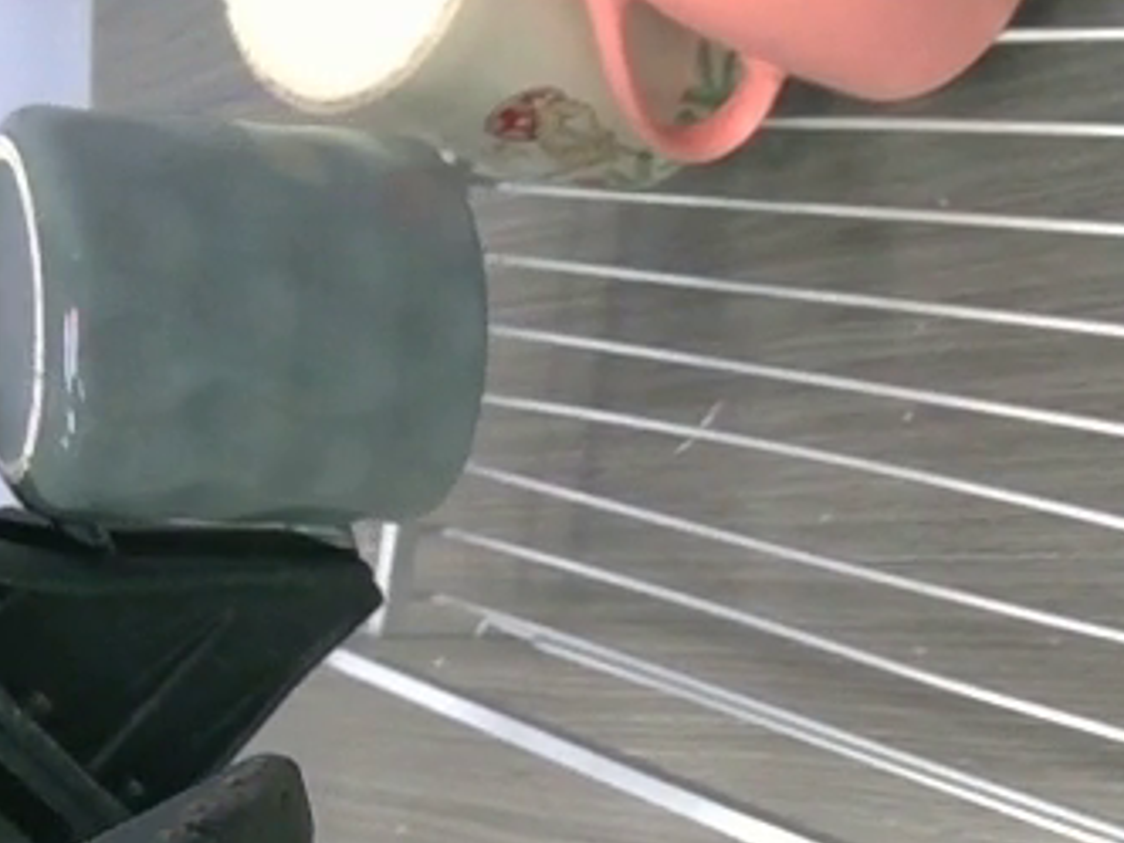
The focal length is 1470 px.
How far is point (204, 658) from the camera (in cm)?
33.0
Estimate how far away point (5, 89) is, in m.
0.802
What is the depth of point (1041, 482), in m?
0.414
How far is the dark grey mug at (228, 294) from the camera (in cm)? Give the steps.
Actual span ≈ 8.4 cm
Endpoints: (221, 524), (234, 124)
Apparent span = √((234 - 221)² + (524 - 124)²) = 400 px
Distance = focal length × actual span / apparent span = 1470 × 8.4 / 400 = 30.9 cm
